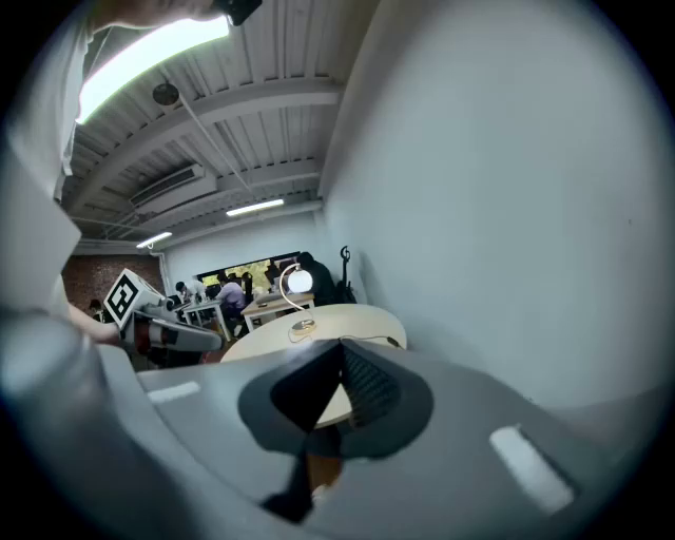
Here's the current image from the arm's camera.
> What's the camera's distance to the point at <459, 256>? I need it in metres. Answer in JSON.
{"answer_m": 0.67}
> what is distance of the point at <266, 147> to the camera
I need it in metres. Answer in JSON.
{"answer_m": 2.05}
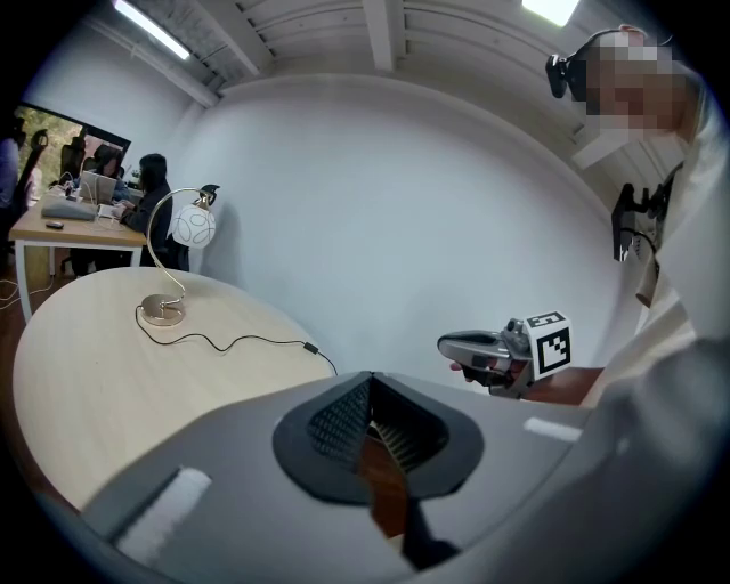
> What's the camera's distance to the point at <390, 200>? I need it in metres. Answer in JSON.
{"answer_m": 1.01}
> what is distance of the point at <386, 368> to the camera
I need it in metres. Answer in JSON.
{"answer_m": 1.06}
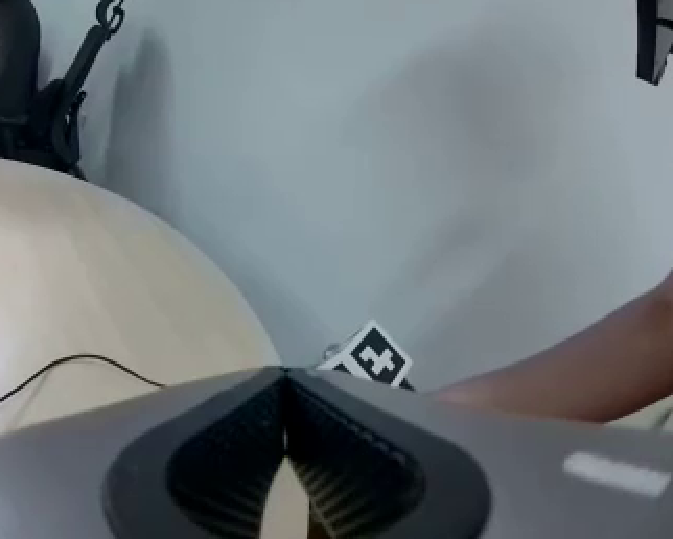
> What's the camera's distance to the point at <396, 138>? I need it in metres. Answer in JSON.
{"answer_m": 0.69}
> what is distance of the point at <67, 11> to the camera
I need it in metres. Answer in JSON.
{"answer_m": 1.36}
